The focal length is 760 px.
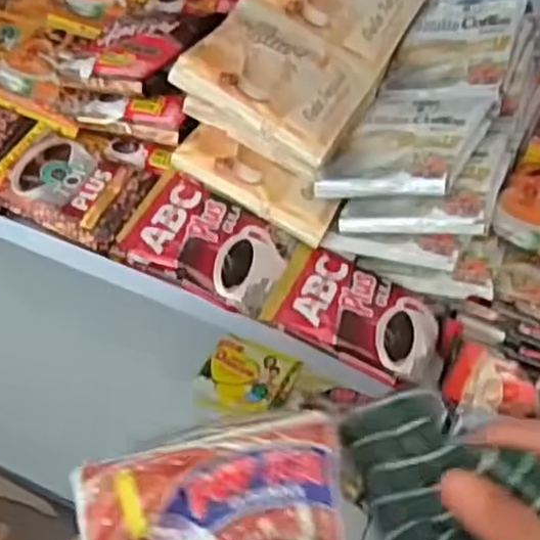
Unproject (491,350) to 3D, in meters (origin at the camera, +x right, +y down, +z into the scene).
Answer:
(0.125, 0.045, 0.448)

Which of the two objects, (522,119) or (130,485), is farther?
(522,119)

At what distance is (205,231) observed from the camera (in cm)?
48.5

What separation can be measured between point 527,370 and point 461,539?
19.1 cm

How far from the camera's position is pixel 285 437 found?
0.297 meters

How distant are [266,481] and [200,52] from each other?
29.6cm

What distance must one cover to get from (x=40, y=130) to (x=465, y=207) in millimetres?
299

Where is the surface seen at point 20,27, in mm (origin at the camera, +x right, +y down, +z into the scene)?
(-209, -204, 620)

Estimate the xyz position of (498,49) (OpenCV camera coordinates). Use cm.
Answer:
(15.4, -14.9, 52.6)

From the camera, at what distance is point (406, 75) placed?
55.7 centimetres

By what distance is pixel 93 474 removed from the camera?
28.2 centimetres

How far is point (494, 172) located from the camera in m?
0.476

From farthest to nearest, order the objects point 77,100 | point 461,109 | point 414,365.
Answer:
point 77,100 → point 461,109 → point 414,365

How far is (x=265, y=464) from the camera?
292mm

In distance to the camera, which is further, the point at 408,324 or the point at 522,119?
the point at 522,119

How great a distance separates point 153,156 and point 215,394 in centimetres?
37.6

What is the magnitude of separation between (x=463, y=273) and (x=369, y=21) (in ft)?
0.662

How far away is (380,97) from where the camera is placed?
0.550 m

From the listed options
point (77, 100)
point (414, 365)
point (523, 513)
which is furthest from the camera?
point (77, 100)

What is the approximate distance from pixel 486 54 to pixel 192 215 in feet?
0.736

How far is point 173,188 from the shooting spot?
19.87 inches

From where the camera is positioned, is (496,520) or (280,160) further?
(280,160)

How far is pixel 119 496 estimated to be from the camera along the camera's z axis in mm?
280
